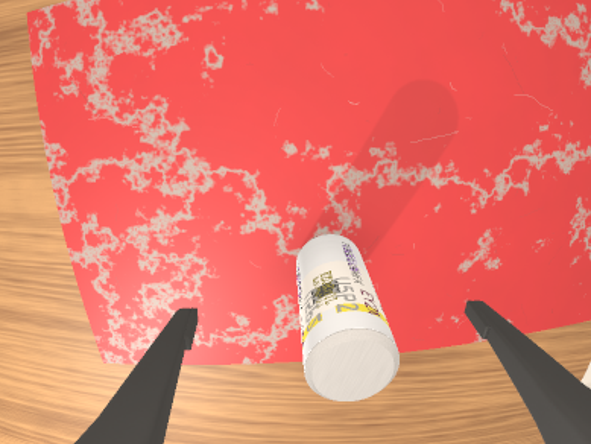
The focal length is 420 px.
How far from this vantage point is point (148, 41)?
0.883 ft

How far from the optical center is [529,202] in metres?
0.326

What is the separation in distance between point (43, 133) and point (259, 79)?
0.180 metres

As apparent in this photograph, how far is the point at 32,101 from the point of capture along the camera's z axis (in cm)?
28.0

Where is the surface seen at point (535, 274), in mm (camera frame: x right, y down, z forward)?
(231, 50, 353)

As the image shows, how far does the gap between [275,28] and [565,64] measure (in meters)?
0.242

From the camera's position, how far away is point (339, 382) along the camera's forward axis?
8.46 inches

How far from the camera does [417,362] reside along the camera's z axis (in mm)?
384

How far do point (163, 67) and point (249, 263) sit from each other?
168mm

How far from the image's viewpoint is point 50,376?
38.1 cm

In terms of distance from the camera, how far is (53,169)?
29.9cm

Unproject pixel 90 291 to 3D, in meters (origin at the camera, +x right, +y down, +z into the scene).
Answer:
(-0.184, 0.063, 0.341)

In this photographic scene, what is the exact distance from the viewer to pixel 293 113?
29.4 cm
